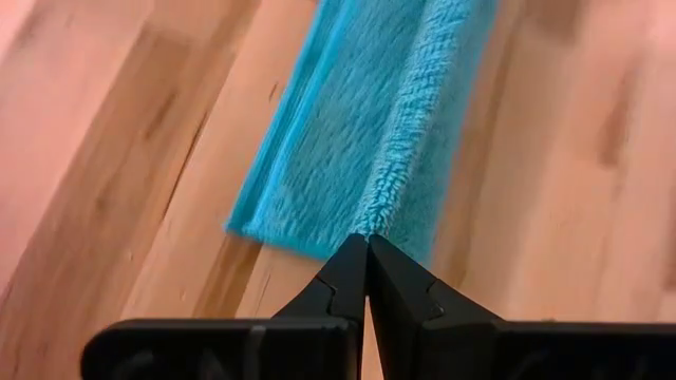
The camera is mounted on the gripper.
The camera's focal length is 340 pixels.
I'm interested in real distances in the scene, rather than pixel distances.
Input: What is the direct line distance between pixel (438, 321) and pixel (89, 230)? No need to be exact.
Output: They're about 15 cm apart.
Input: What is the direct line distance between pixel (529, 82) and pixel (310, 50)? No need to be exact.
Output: They're about 13 cm apart.
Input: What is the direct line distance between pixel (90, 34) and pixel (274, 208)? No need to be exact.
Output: They're about 12 cm apart.
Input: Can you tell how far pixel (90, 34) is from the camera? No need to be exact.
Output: 16 cm or so.
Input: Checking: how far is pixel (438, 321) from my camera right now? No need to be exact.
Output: Approximately 6 cm.
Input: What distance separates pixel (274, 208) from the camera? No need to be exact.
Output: 16 cm from the camera.
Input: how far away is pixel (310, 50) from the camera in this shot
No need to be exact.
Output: 18 cm or so.
